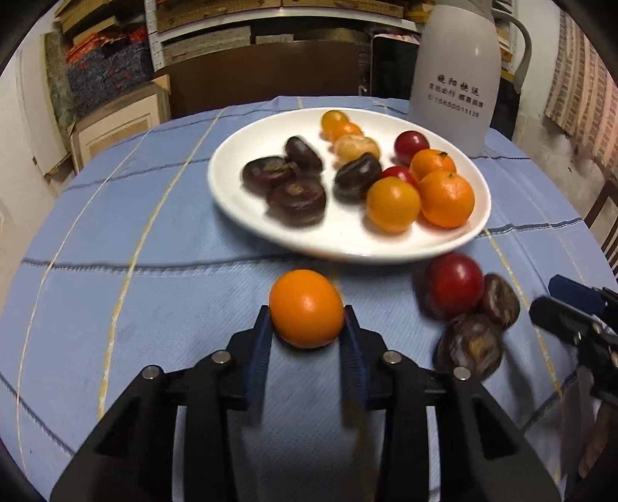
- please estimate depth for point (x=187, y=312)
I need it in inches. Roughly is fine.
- 5 inches
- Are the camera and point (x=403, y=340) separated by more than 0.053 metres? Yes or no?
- yes
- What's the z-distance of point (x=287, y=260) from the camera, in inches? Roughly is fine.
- 6 inches
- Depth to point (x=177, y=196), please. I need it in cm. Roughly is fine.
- 21 centimetres
